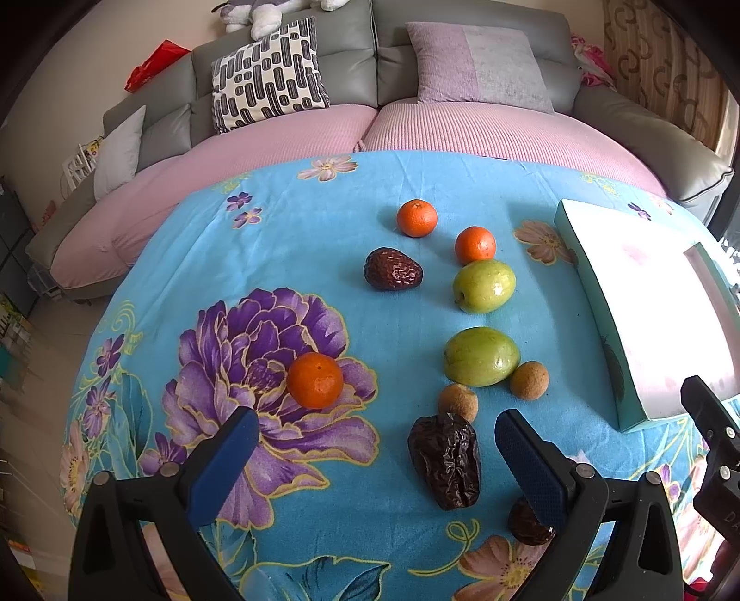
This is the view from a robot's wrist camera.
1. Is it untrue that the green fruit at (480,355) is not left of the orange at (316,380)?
no
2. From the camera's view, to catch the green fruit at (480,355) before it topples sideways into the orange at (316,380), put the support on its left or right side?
left
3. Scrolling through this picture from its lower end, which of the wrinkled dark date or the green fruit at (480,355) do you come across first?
the wrinkled dark date
